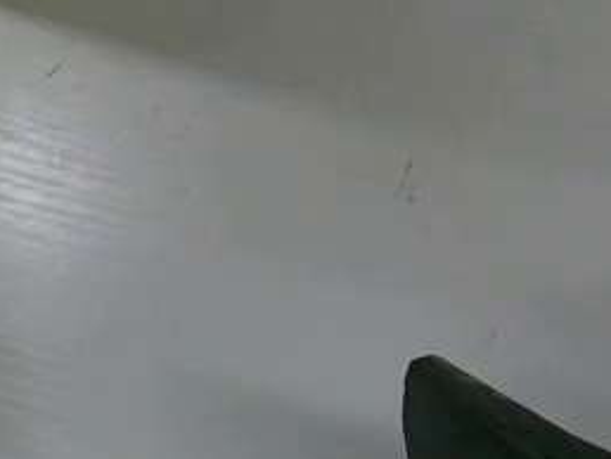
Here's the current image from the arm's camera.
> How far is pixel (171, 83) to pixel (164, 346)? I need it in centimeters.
8.3
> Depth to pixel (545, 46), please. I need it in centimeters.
29.9
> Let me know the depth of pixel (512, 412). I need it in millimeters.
121
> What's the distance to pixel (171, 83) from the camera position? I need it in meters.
0.293
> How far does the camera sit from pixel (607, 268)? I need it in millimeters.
297
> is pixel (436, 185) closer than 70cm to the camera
Yes.
